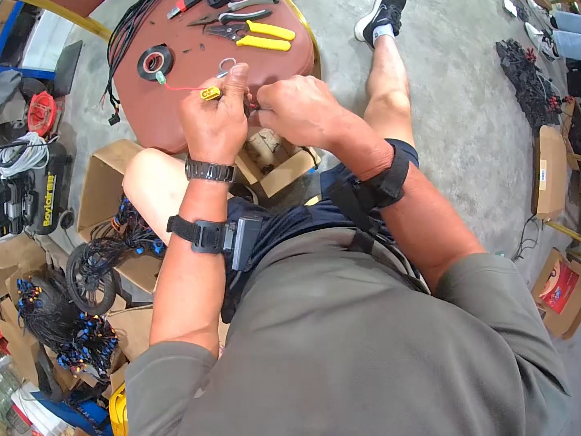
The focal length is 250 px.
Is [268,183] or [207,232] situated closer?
[207,232]

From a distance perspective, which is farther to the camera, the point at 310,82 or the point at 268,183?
the point at 268,183

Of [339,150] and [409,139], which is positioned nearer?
[339,150]

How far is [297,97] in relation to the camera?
0.247 m

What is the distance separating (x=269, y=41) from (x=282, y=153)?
0.510 meters

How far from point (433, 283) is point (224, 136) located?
0.296m

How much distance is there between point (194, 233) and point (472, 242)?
321 mm

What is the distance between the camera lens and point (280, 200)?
875 millimetres

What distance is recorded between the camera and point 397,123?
1.540 ft

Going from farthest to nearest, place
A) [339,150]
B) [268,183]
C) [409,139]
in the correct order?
[268,183] > [409,139] > [339,150]

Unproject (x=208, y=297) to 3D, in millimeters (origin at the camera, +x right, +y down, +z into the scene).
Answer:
(-97, 95, 273)

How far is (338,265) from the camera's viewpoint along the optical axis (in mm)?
283

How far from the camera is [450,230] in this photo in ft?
0.773

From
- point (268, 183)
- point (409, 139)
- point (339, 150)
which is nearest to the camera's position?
point (339, 150)

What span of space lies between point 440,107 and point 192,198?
888 millimetres

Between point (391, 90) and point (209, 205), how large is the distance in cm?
51.3

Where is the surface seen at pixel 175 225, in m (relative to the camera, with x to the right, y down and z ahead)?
(-0.134, 0.008, 0.269)

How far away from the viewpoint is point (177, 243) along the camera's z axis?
0.263 meters

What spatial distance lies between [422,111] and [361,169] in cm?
71.2

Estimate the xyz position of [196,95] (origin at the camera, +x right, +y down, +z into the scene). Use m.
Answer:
(-0.096, -0.127, 0.220)

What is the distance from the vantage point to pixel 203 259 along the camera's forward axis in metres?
0.269

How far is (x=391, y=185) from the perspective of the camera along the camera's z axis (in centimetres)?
24.3

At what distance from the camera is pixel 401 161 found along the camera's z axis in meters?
0.247
